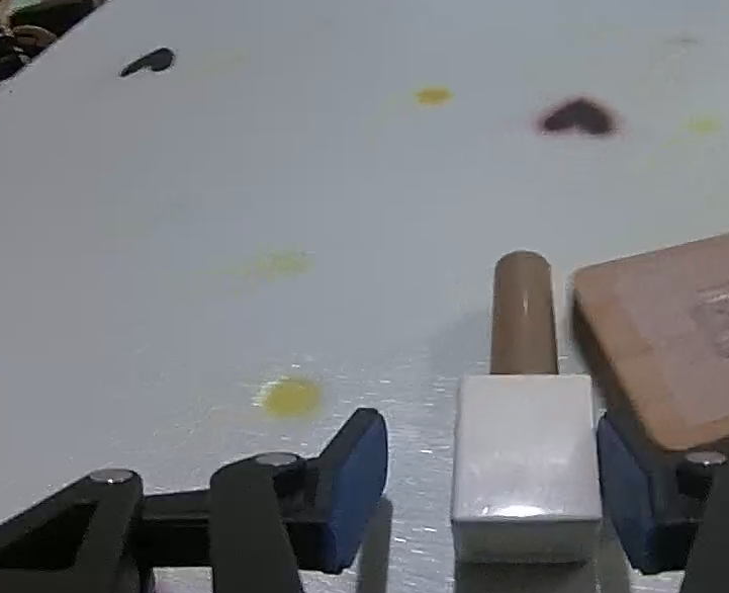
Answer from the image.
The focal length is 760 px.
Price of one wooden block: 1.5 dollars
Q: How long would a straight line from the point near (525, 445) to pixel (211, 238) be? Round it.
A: 14 cm
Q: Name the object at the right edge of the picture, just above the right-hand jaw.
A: A flat wooden piece with rounded corners
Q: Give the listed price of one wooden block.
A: 1.5 dollars
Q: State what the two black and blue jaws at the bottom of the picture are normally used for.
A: Gripping and holding objects
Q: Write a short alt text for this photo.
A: Robot gripper around a white block on a stained white surface
